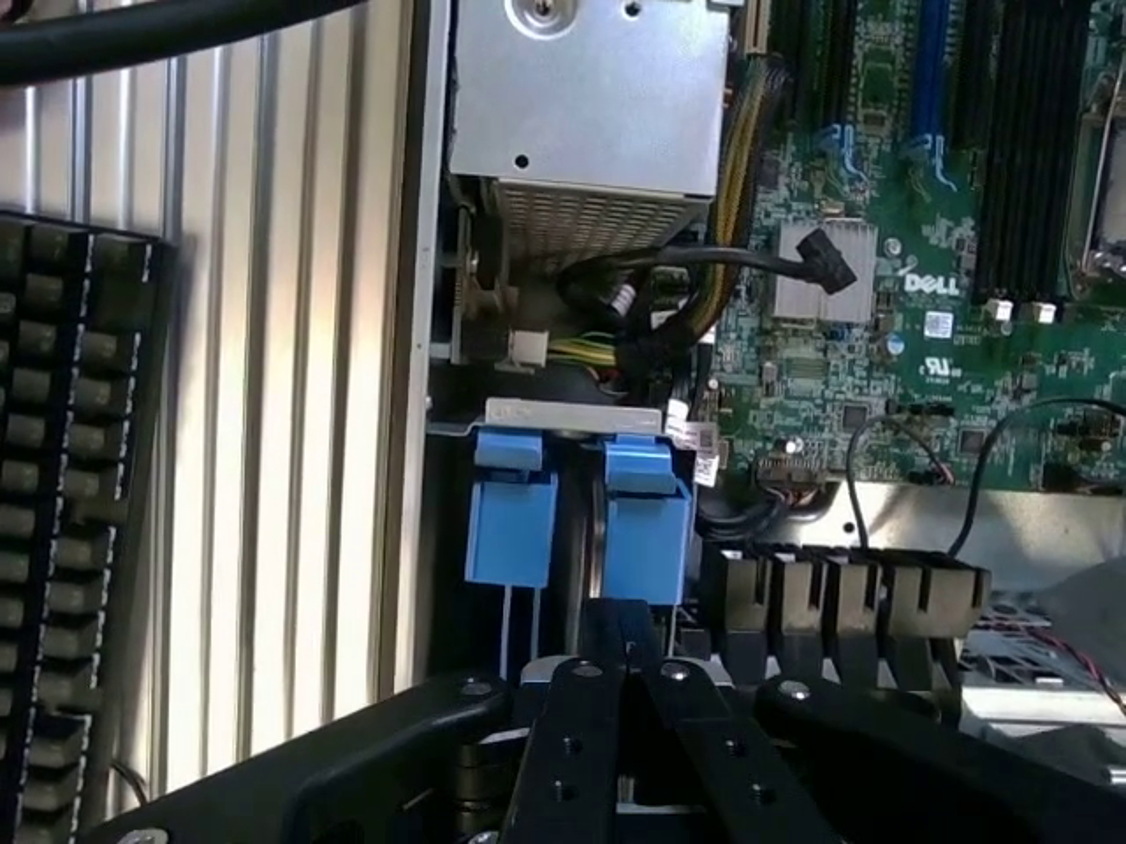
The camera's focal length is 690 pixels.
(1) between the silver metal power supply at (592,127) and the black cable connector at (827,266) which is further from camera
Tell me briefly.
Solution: Farther: the black cable connector
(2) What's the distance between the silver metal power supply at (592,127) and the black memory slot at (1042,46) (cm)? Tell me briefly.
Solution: Looks like 28.0 cm.
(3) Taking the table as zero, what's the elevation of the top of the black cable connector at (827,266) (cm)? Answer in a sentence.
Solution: It reaches 9.0 cm.
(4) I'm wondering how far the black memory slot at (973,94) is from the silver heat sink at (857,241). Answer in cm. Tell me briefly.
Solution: Close to 8.9 cm.
